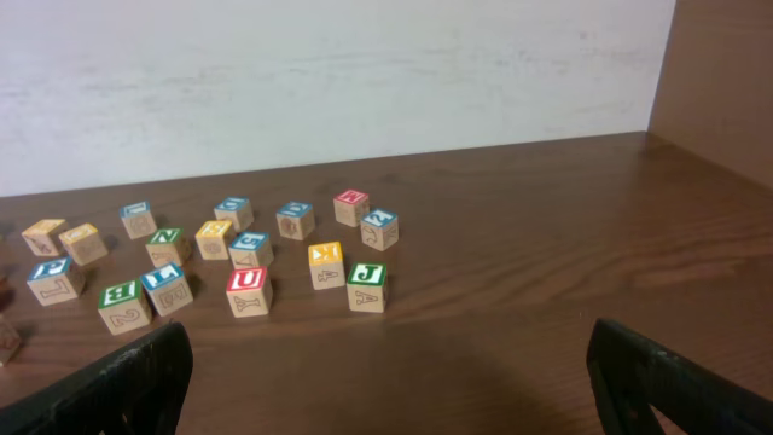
[request] Compute the distance from the fingertips to the yellow-faced cube near <215, 235>. I need it in inches. A rough figure will do.
[reply] 14 inches
